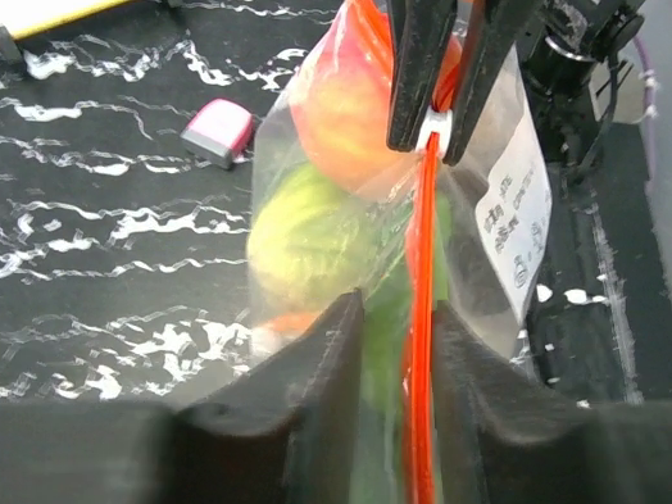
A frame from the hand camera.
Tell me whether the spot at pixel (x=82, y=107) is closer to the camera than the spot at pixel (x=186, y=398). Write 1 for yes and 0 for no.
0
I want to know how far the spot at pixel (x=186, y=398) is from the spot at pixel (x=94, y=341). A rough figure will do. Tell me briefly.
Around 82 millimeters, point to point.
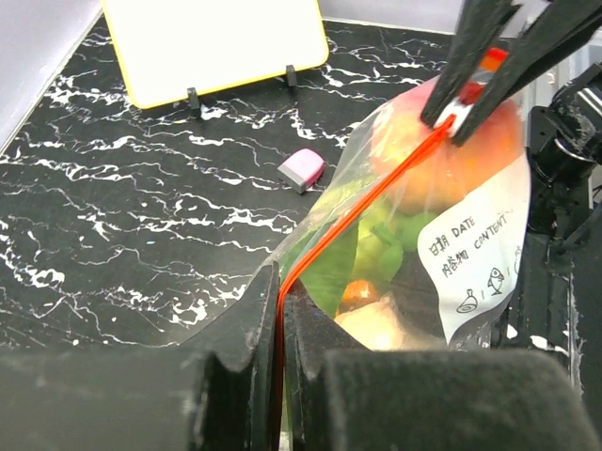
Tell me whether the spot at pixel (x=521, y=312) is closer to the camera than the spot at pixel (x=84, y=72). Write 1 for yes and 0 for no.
1
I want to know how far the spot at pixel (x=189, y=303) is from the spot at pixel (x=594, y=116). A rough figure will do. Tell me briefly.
Around 469 millimeters, point to point.
